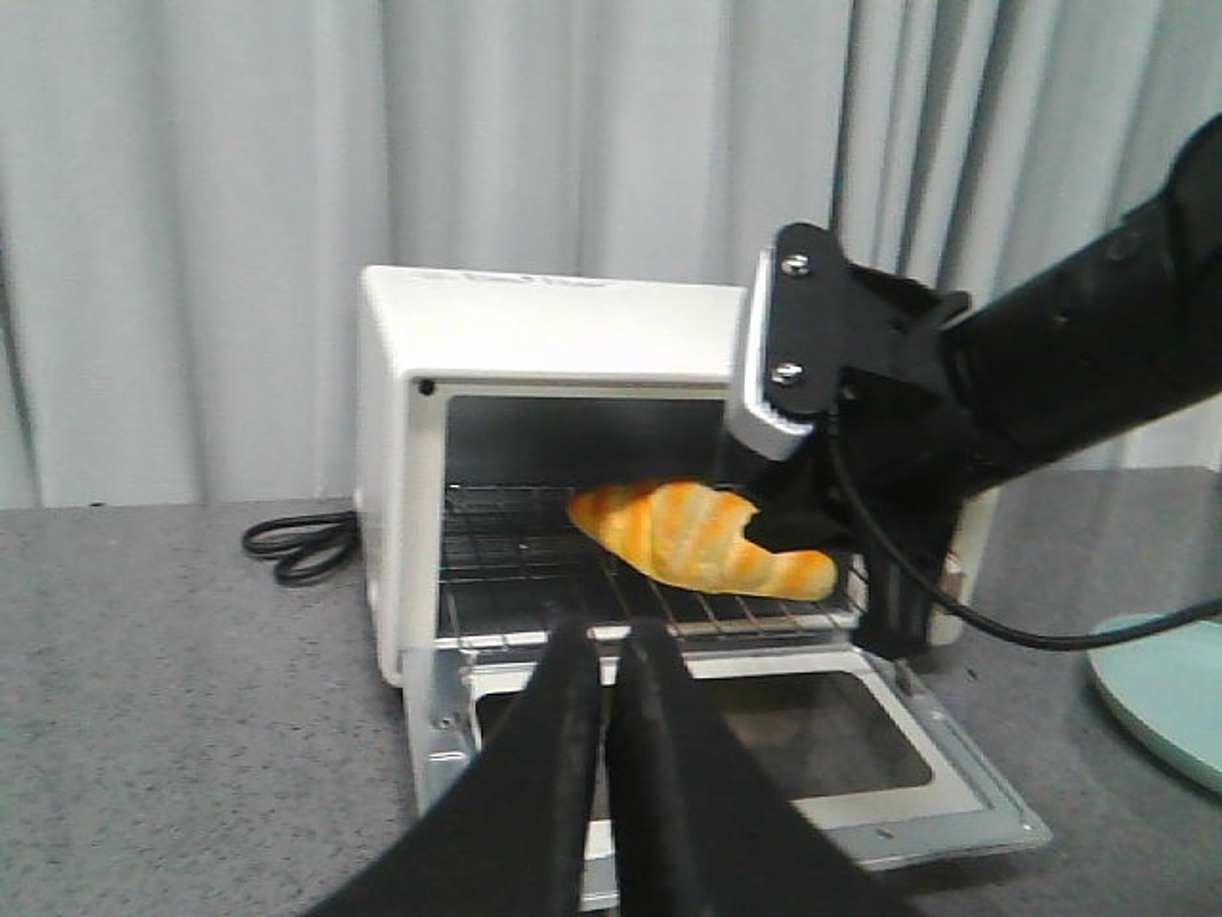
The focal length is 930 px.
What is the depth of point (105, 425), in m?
0.669
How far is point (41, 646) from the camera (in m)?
0.531
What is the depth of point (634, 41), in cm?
70.4
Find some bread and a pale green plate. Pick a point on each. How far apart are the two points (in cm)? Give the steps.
Bread: pixel (676, 530), depth ~ 51.0 cm
Pale green plate: pixel (1159, 682), depth ~ 60.4 cm
Difference across the image ~ 33.3 cm
Depth difference = 60.4 - 51.0 = 9.4 cm
Total distance = sqrt(difference across the image**2 + depth difference**2) = sqrt(33.3**2 + 9.4**2) = 34.6 cm
